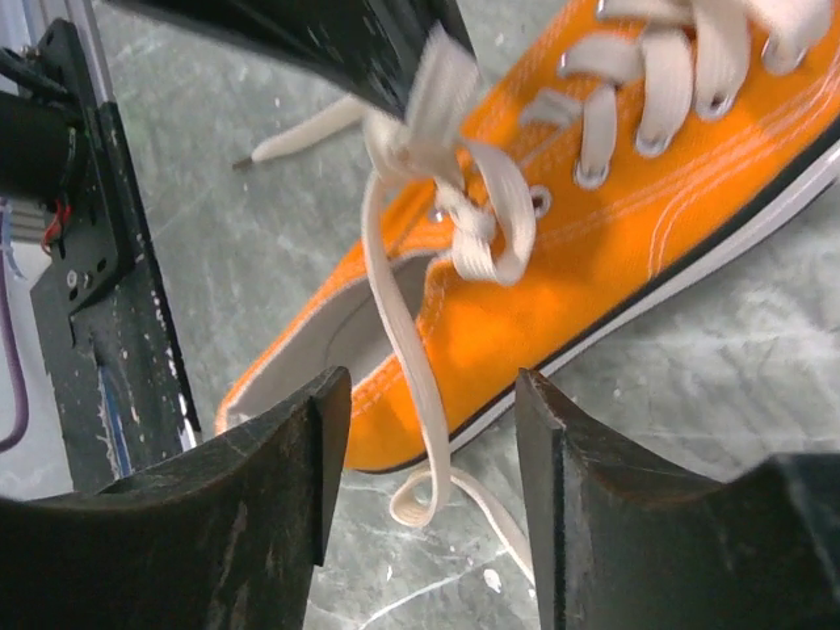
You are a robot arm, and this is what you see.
Operator: Tell me the along-axis distance from the gripper's tips to the shoe located at (681, 112).
A. 0.04 meters
B. 0.07 meters
Robot: A
Operator: lateral delta fingertips to the small white scrap located at (491, 576)
A rough figure will do.
Robot: 0.02 meters right
Operator: how much left or right till im lined up with the shoe located at (681, 112)
A. 0.06 meters right
B. 0.06 meters left
Robot: A
